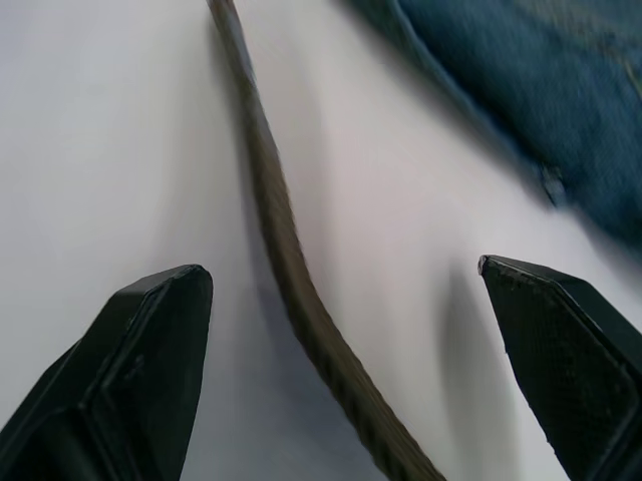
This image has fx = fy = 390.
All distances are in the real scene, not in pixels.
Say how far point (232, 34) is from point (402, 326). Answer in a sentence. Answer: That's roughly 0.110 metres.
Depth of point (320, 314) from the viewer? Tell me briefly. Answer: 0.074 metres or so.
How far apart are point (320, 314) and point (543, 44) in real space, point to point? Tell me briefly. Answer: 0.121 metres
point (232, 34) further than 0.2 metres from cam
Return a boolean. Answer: False
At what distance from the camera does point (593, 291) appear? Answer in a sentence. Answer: I'd say 0.070 metres.
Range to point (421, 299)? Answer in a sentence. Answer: I'd estimate 0.115 metres.
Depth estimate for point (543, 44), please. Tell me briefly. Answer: Depth: 0.129 metres.
